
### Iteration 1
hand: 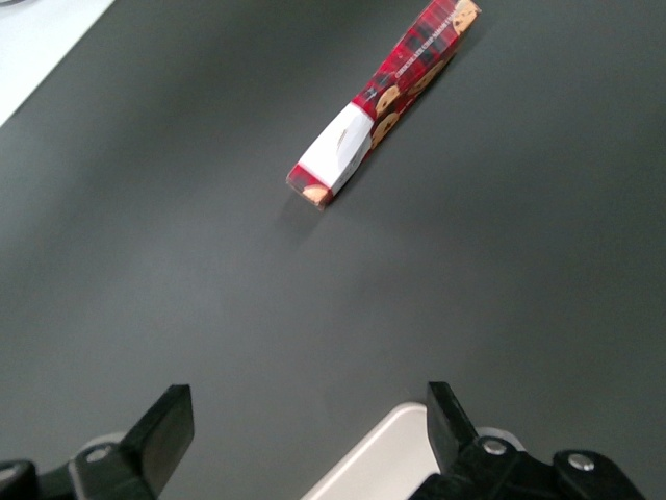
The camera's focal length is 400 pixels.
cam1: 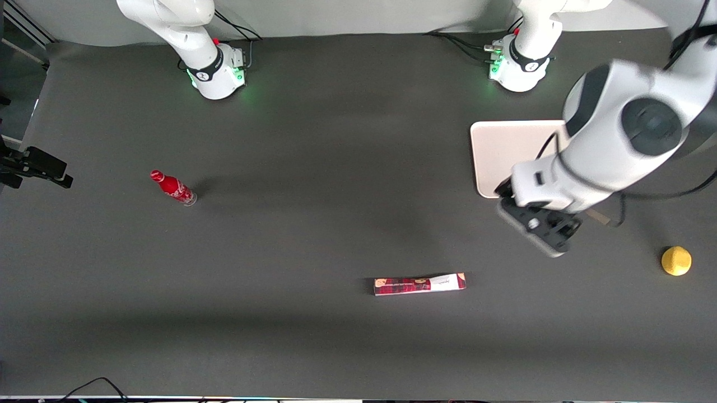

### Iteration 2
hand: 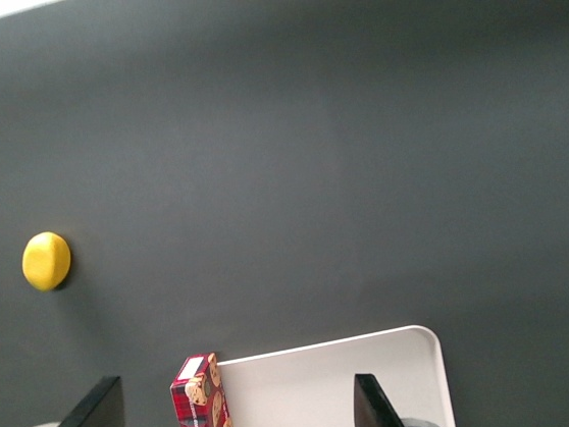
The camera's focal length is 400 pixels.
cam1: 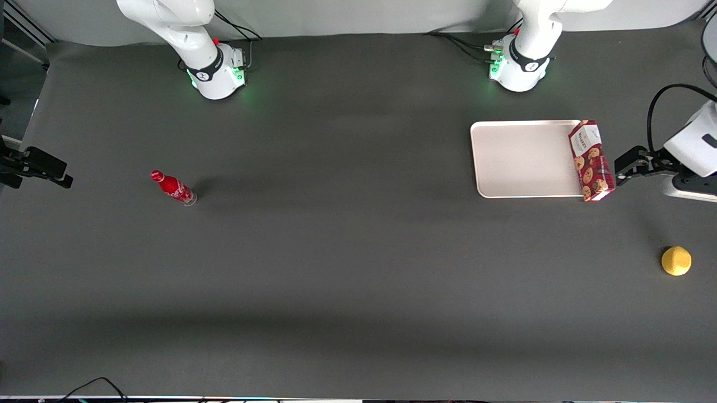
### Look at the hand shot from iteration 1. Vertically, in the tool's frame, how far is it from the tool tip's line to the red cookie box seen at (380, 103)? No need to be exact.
Up 0.16 meters.

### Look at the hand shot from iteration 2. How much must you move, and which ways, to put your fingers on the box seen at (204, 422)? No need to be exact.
Left 0.06 meters, then down 0.22 meters, then forward 0.30 meters.

